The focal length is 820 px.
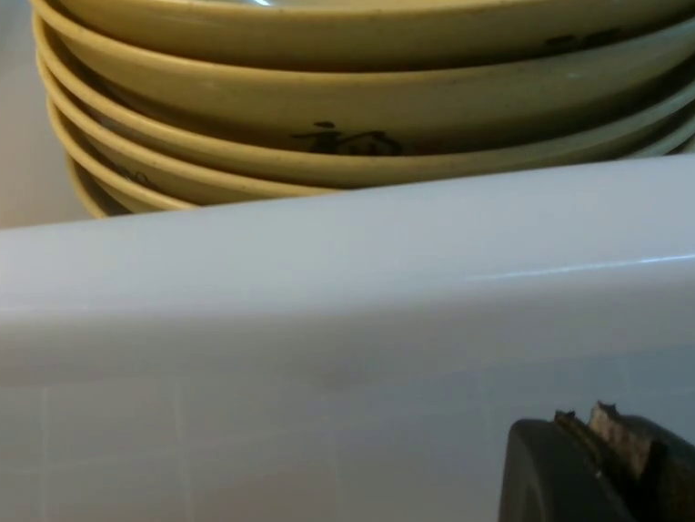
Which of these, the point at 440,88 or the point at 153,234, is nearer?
the point at 153,234

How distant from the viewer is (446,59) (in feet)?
0.592

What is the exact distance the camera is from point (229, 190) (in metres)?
0.206

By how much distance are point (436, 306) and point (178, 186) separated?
4.24 inches

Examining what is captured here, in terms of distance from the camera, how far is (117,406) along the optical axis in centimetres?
17.3

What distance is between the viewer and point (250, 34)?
0.588 ft

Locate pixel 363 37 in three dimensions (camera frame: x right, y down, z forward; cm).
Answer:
(0.3, -4.7, 17.5)

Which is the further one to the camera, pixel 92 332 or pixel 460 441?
pixel 460 441

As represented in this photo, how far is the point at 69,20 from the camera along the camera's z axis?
21.1cm

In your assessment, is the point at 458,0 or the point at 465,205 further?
the point at 458,0

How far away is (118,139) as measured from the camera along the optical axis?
0.713 ft

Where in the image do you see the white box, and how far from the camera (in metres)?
[263,300], 0.128 metres

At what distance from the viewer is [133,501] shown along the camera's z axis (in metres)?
0.204

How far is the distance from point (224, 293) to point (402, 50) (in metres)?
0.077

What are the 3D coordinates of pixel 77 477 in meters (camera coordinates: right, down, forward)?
(-0.066, 0.053, 0.195)

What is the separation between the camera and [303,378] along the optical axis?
0.433 ft
